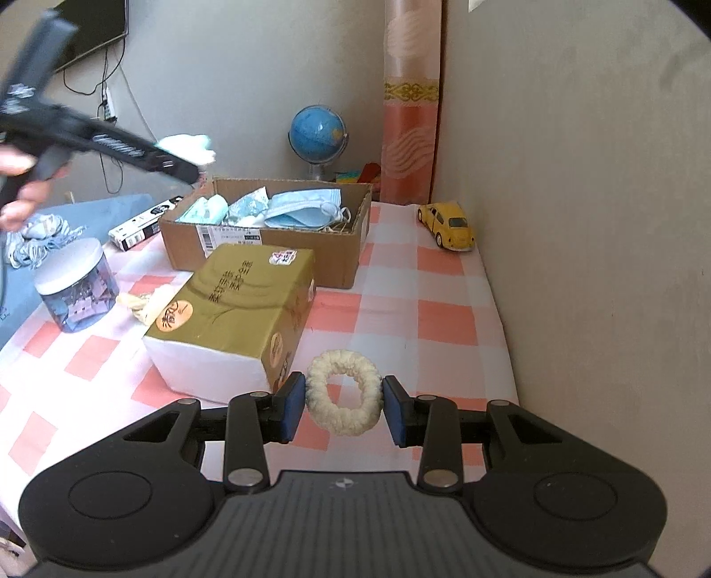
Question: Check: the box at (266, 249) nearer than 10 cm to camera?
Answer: no

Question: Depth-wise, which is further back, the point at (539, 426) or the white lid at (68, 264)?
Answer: the white lid at (68, 264)

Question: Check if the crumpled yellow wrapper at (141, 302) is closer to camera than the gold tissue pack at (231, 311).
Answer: no

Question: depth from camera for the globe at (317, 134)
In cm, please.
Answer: approximately 100.9 cm

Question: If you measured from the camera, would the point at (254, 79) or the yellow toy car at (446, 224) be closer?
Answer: the yellow toy car at (446, 224)

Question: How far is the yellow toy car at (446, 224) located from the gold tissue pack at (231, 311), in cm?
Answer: approximately 29.2 cm

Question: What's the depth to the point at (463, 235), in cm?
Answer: approximately 39.3 cm

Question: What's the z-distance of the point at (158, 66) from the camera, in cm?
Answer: approximately 100.6 cm

